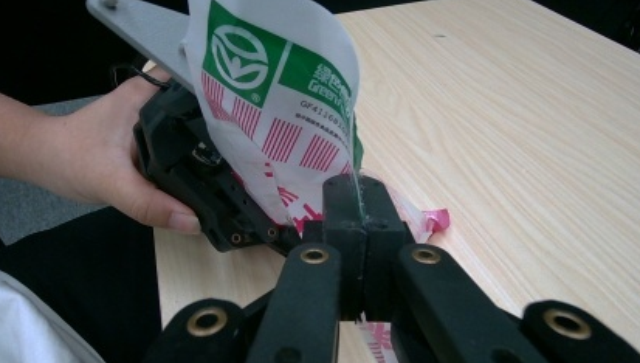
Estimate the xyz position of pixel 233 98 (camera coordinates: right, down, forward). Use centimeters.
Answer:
(-3.0, -2.9, 11.7)

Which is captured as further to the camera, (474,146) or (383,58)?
(383,58)

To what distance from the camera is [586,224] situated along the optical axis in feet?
0.831

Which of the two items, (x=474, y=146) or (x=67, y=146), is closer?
(x=67, y=146)

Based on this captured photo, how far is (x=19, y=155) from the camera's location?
0.191 m

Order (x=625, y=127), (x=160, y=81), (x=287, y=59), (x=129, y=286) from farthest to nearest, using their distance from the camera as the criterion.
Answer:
(x=625, y=127) > (x=129, y=286) > (x=160, y=81) > (x=287, y=59)

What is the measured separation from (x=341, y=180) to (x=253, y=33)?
0.168 ft

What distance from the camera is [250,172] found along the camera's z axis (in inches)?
5.73

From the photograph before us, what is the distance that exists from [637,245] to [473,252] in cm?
12.2

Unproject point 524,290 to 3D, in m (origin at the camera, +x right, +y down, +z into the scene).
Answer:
(0.134, 0.072, 0.218)

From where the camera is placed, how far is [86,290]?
11.63 inches

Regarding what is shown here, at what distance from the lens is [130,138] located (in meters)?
0.190

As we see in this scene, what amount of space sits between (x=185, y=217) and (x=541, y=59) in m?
0.451

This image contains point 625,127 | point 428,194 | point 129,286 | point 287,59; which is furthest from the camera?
point 625,127

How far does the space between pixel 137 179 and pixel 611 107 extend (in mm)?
446

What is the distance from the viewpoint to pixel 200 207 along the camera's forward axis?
0.187 m

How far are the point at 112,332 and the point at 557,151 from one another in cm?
42.0

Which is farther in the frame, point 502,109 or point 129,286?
point 502,109

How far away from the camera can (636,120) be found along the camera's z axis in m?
0.338

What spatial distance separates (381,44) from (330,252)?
41.7cm

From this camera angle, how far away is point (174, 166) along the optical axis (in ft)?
0.574

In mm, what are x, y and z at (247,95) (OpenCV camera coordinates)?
(-25, -30, 116)

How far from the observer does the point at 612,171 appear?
290 millimetres
